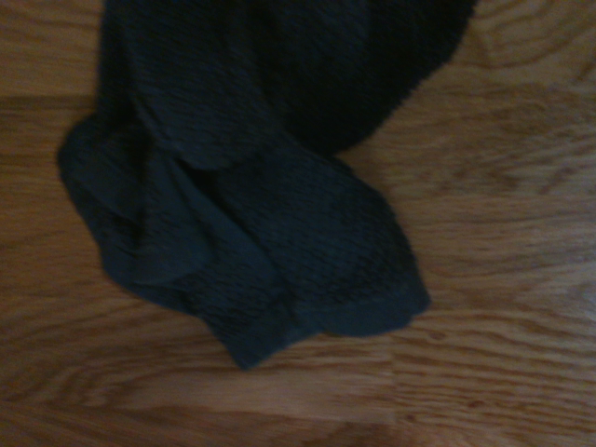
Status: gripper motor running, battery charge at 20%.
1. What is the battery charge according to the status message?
20%
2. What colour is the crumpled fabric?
Dark bluish grey
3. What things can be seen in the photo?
A piece of cloth lies on a wooden surface.
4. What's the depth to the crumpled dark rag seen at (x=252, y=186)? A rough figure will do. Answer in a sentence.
The depth is 27 centimeters.
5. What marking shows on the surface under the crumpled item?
It has a wavy wood grain with streaks running along it.
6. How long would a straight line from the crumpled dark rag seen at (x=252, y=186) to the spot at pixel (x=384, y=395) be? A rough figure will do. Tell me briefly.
Best guess: 12 centimeters.
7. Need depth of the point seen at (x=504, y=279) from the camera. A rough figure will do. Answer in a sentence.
The point seen at (x=504, y=279) sits about 27 centimeters away.
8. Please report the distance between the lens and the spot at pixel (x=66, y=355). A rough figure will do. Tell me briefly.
32 centimeters, roughly.
